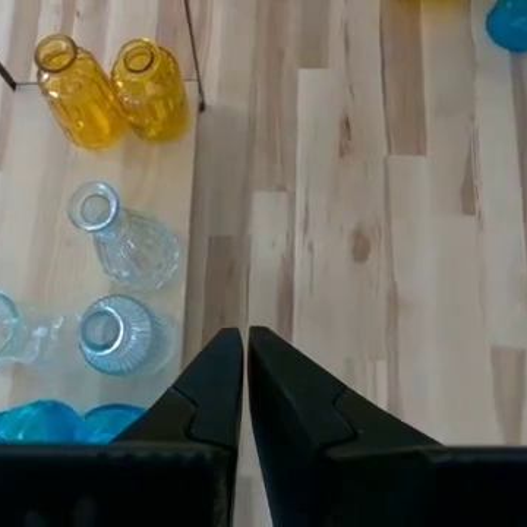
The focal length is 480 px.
The real width of the yellow vase located at (76, 88) is roughly 6 centimetres.
The distance separating the yellow vase located at (76, 88) and the blue bottle located at (521, 21) is roughly 44 centimetres.
Judging from the image, the yellow vase located at (76, 88) is about 11 centimetres long.
